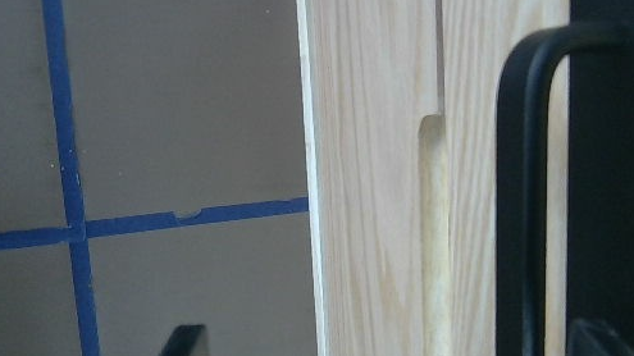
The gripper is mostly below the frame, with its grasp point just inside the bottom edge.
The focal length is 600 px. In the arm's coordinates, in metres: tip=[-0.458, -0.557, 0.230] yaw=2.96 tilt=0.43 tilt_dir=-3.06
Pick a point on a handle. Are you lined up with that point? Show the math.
Handle: at (611, 39)
Going straight down, the gripper lands at: (224, 229)
Offset right in the image ≈ 0.048 m
Offset up in the image ≈ 0.077 m
Image right, in the arm's axes = (cos(yaw), sin(yaw)) = (cos(2.96), sin(2.96)) = (-0.984, 0.181)
Image up, in the arm's axes = (-sin(yaw), cos(yaw)) = (-0.181, -0.984)
Move = offset right * image right + offset up * image up = 0.048 * (-0.984, 0.181) + 0.077 * (-0.181, -0.984) = (-0.061, -0.067) m
New position = tip + move = (-0.458, -0.557) + (-0.061, -0.067) = (-0.519, -0.624) m
Distance to move = sqrt((-0.061)^2 + (-0.067)^2) = 0.091 m
Lined up (within 0.02 m)? 0.091 >= 0.02, so no
